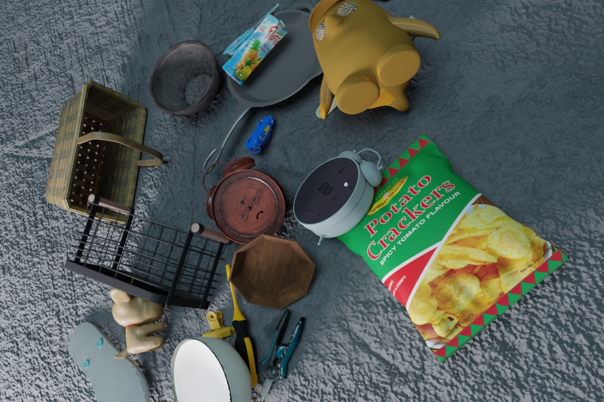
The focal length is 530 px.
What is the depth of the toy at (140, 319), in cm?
90.1
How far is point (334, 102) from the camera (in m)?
0.857
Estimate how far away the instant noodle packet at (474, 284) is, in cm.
71.0
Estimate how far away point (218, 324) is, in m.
0.856
